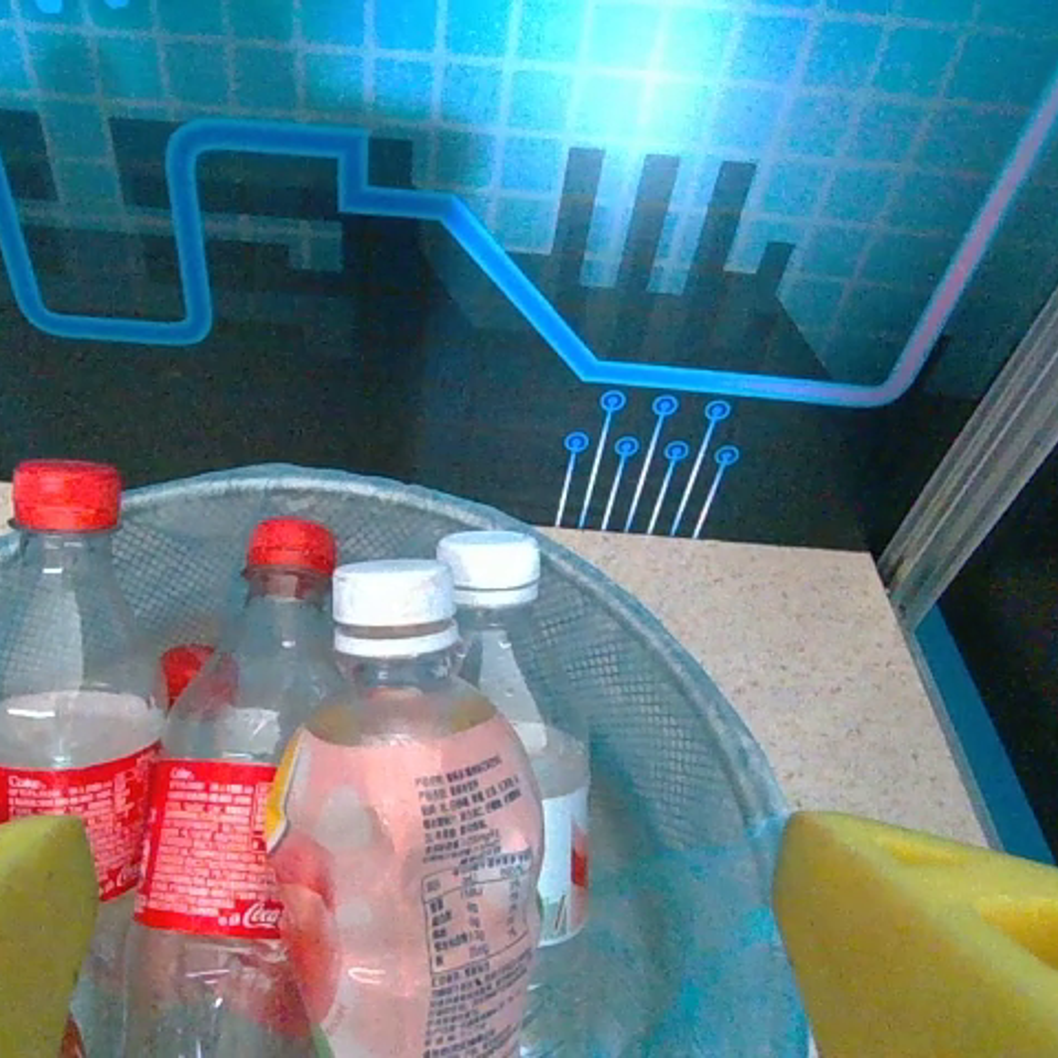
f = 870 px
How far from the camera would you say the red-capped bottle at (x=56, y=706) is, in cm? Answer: 25.0 centimeters
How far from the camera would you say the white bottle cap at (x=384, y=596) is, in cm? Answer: 20.0 centimeters
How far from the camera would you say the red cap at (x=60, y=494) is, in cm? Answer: 24.7 centimeters
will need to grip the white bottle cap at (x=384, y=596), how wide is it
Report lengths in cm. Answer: 2.8 centimeters
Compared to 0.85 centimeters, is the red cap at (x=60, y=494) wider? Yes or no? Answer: Yes
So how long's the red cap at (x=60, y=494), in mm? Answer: 29 millimeters
